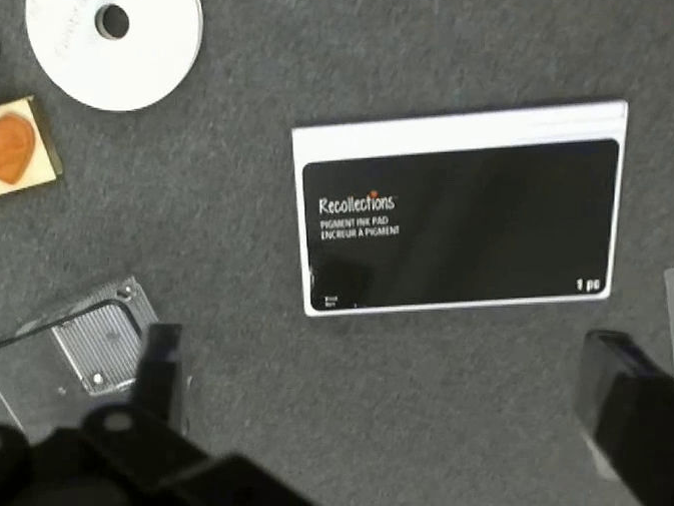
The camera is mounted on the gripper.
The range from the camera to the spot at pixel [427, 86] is 18.0in.
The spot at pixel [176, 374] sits 5.1in from the camera.
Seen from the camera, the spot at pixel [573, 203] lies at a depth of 19.0in.
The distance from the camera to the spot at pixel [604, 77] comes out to 18.2in.
